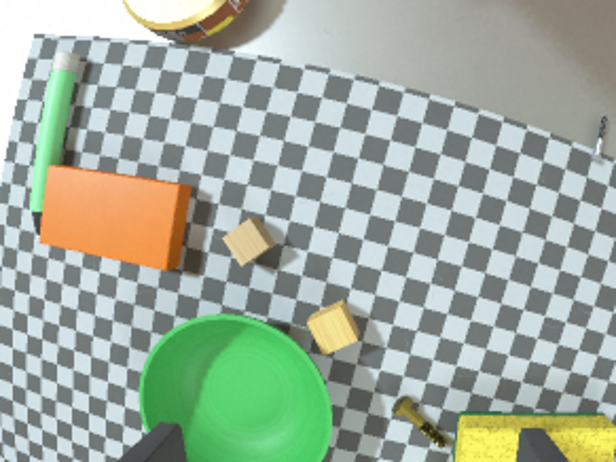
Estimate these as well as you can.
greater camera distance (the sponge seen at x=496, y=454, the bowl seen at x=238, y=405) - The bowl.
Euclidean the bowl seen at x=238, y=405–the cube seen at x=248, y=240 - 11.7 cm.
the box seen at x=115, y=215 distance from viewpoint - 31.6 cm.
